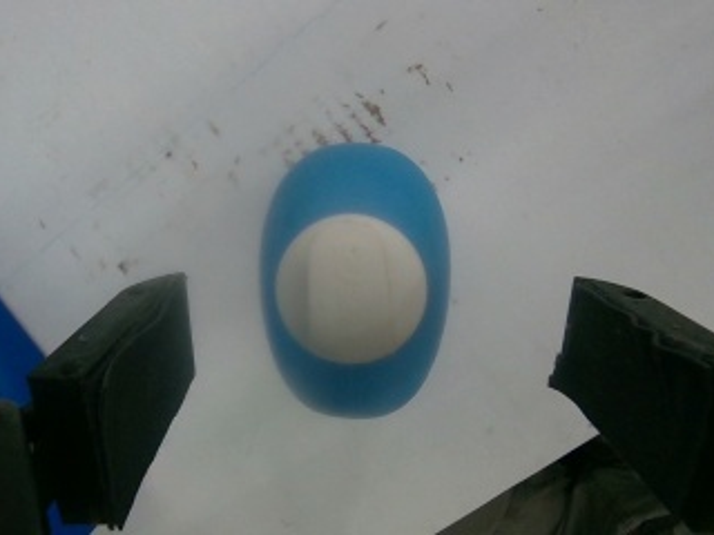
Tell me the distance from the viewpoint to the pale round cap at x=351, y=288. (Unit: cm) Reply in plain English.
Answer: The pale round cap at x=351, y=288 sits about 9.7cm away.
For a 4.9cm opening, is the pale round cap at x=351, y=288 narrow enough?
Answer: yes
